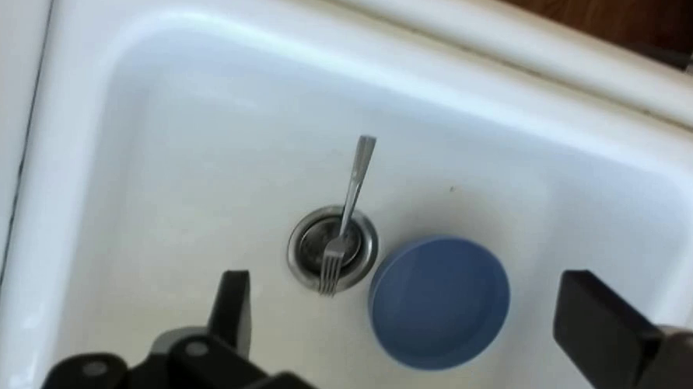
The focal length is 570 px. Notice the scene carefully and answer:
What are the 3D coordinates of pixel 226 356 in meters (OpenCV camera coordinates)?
(-0.024, 0.032, 0.111)

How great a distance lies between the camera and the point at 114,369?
10.3 centimetres

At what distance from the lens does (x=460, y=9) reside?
1.565ft

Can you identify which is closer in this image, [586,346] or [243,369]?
[243,369]

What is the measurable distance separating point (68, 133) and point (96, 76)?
1.78 inches

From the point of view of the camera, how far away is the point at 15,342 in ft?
1.357

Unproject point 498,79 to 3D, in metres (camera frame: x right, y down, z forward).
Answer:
(0.124, -0.094, 0.490)

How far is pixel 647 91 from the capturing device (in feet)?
1.808

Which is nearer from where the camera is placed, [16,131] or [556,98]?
[16,131]

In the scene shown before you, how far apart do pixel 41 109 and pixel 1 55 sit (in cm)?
4.3

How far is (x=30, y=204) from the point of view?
1.299 ft

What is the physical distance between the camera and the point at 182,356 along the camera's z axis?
0.356 ft

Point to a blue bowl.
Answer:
[442, 304]

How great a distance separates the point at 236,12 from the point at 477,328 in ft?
1.621

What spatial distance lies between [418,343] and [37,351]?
1.442 ft

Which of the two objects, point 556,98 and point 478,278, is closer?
point 556,98

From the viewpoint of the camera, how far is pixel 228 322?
4.94 inches

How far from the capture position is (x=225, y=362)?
108 mm
